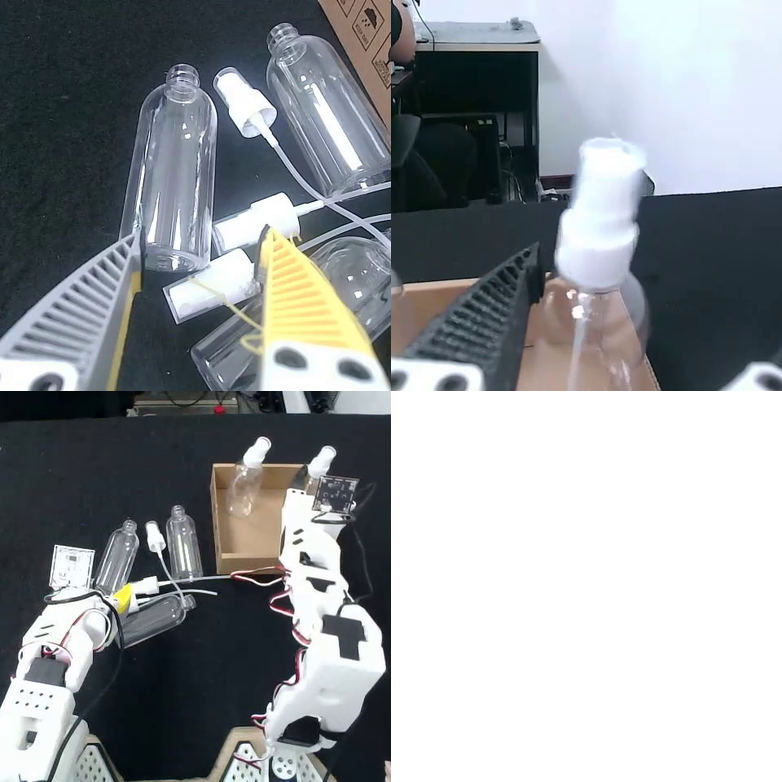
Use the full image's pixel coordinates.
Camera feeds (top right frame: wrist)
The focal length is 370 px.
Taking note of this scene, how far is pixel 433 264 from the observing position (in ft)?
0.903

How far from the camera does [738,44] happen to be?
0.783m

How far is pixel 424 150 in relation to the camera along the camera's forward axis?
0.906 meters

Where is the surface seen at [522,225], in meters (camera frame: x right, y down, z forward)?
(-0.055, 0.025, 0.316)

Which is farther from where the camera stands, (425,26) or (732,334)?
(425,26)

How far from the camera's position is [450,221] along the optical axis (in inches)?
12.42

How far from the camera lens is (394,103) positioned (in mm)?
941

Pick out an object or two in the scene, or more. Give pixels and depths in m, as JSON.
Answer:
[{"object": "plain white wall", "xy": [713, 81], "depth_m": 0.877}, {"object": "capped bottle", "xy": [598, 221], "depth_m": 0.132}, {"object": "dark desk", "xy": [485, 66], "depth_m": 1.457}, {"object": "dark chair", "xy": [399, 156], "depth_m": 0.731}]

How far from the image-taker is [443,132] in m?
0.966

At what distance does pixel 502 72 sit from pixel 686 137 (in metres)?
0.839

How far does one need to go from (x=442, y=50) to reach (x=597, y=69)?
61.9 centimetres

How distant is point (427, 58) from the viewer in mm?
1392

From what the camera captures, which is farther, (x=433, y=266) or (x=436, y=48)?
(x=436, y=48)

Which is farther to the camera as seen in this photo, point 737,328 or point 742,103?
point 742,103

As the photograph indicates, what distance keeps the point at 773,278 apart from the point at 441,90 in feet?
4.832

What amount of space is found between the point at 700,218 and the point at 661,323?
0.403 feet

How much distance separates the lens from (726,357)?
0.227m

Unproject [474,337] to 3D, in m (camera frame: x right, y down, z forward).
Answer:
(-0.026, 0.033, 0.086)
